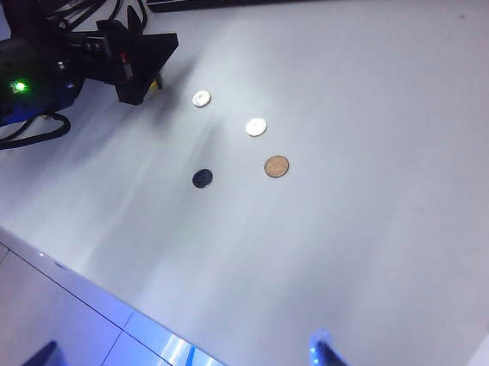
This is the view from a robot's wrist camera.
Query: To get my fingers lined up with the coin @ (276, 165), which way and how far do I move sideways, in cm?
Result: 4.6 to the right
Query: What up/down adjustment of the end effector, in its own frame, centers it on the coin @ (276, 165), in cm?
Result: 6.6 down
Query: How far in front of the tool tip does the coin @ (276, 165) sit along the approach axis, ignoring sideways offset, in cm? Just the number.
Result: 22.4
